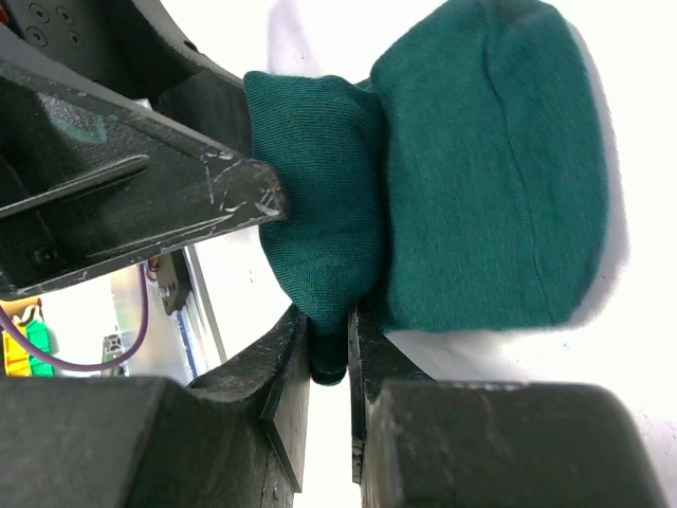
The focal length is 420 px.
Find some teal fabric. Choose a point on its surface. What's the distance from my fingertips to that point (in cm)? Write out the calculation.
Where the fingertips would meet: pixel (332, 303), depth ≈ 14.9 cm
Teal fabric: pixel (469, 137), depth ≈ 10.0 cm
Forward = object depth − fingertip depth = 10.0 − 14.9 = -4.9 cm
Right of the fingertips ≈ 3.5 cm
Down from the fingertips ≈ -4.6 cm
Straight-line distance = √(forward² + right² + down²) = √((-4.9)² + 3.5² + (-4.6)²) = 7.6 cm
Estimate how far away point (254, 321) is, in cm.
24.9
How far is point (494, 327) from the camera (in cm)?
10.3
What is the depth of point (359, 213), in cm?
11.7
